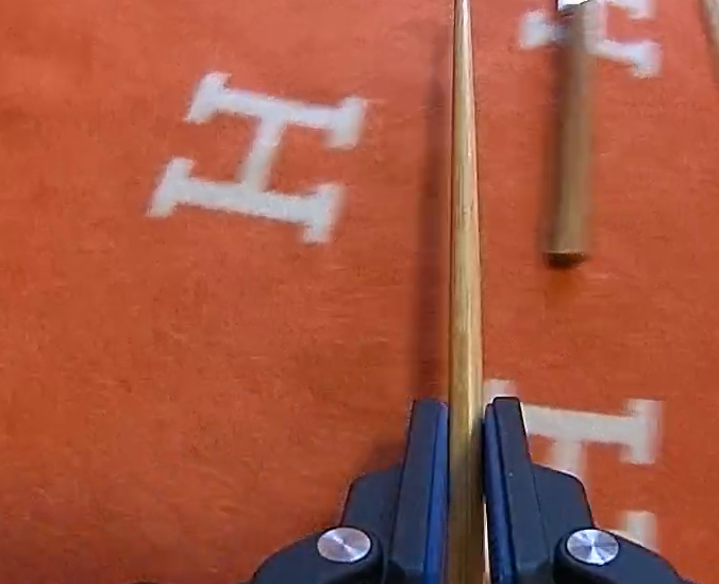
Relative to the camera, is point (x=305, y=13) farther off than point (x=539, y=421)?
yep
Quick one: point (x=149, y=456) or point (x=279, y=232), which is farther out from the camera?
point (x=279, y=232)
Determine the distance from point (x=149, y=456) to point (x=425, y=218). Report lengths in centimeters.
8.7
In this picture, how far from the camera is point (x=425, y=218) (centimeters)?
16.2
Quick one: depth of point (x=580, y=406) (centimeters)?
14.9
20 cm — is point (x=135, y=107) closer than that to the camera?
yep
how far point (x=279, y=232) from point (x=135, y=107)
Report lengths in centimeters.
5.5
